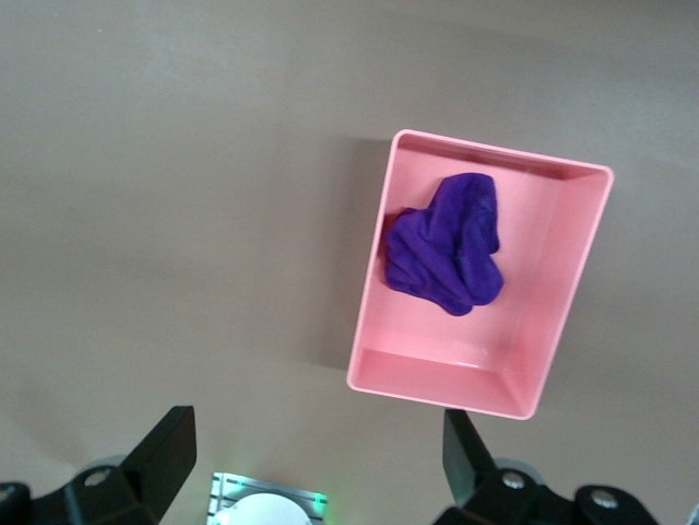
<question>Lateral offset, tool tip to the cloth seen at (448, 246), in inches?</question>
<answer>Something like 5in to the right.</answer>
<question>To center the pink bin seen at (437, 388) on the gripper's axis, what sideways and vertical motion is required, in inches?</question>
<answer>Move the gripper 5in to the right and 6in down.</answer>
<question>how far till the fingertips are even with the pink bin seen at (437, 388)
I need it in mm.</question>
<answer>383mm or so.</answer>
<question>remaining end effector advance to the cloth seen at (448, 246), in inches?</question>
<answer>That'd be 15in.</answer>
